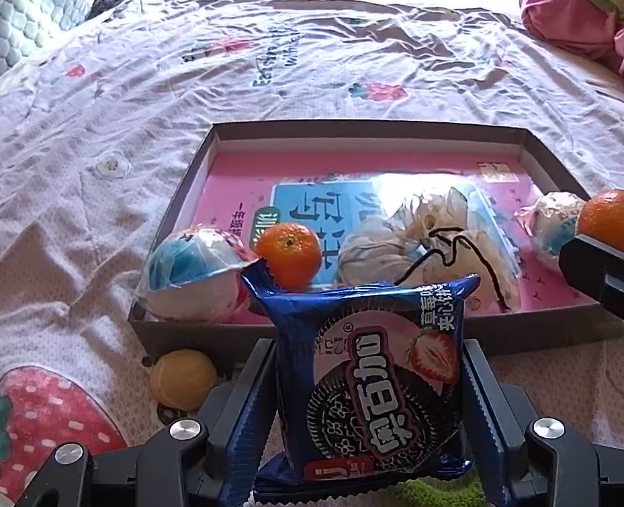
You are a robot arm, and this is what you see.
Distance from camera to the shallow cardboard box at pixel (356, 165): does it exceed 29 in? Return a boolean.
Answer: False
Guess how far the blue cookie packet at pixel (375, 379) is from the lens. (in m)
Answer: 0.102 m
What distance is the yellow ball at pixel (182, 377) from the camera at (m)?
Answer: 0.181 m
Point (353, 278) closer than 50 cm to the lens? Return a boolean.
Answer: True
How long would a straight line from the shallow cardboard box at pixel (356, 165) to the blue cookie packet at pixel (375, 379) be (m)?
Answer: 0.273 m
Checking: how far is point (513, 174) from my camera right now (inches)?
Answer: 13.2 in
